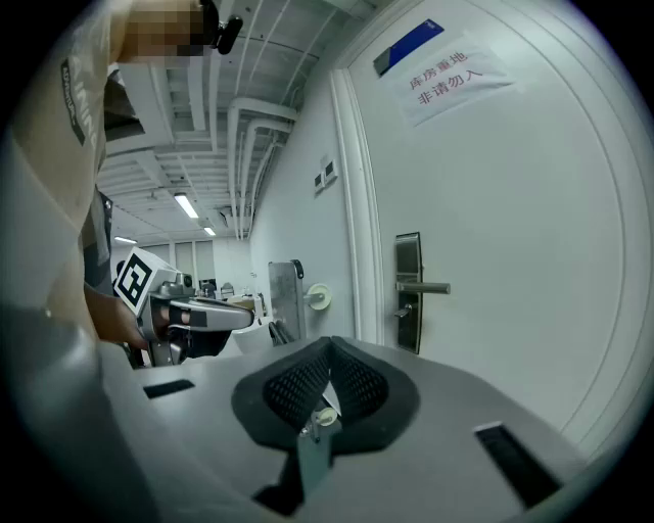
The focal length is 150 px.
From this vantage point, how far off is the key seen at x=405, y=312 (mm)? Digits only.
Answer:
365
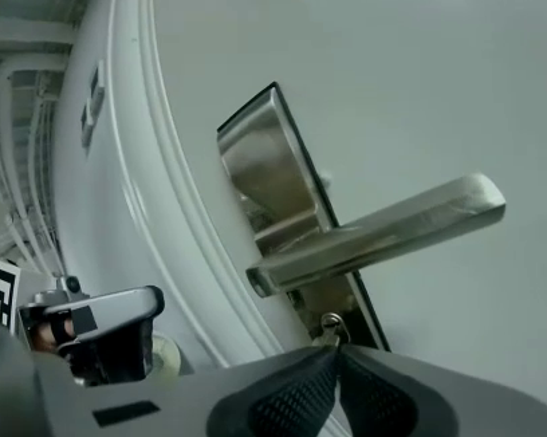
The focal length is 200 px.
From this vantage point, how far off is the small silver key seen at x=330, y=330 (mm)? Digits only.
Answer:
151
